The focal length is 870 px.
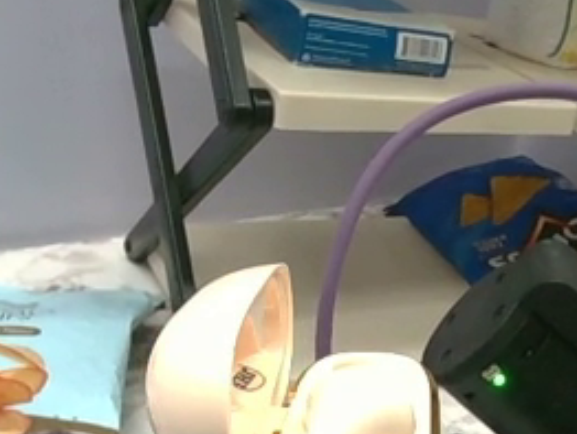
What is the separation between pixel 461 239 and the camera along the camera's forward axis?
0.834 metres

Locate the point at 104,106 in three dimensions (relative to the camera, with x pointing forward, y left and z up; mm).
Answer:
(770, 152, 89)

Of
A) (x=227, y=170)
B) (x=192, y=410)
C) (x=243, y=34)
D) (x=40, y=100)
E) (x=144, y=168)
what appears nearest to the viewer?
(x=192, y=410)

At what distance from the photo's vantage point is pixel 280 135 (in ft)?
2.834

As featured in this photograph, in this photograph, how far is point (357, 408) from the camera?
0.372 ft

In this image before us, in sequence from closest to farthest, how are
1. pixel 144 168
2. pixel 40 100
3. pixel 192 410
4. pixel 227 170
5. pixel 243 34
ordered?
pixel 192 410 < pixel 227 170 < pixel 243 34 < pixel 40 100 < pixel 144 168

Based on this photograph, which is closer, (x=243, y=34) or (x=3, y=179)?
(x=243, y=34)

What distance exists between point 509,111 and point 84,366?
32.1 cm

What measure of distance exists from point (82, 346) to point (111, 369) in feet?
0.092

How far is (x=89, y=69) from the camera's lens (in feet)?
2.463

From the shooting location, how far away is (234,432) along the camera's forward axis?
0.365ft

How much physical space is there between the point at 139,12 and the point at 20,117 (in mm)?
143

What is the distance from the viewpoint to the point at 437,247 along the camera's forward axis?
0.848 meters

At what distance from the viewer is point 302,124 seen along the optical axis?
1.701 feet

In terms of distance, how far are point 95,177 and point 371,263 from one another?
0.254 meters

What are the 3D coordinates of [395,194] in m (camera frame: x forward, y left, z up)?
(0.960, -0.119, 0.023)

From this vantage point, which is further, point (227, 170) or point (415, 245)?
point (415, 245)

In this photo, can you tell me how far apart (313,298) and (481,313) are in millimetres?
415

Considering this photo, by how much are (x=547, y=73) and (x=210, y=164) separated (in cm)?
29.5

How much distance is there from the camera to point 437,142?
0.948 m

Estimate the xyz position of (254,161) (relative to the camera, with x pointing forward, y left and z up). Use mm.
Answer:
(860, 31, 51)

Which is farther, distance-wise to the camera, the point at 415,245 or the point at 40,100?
the point at 415,245

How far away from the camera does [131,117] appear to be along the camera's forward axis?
785 mm
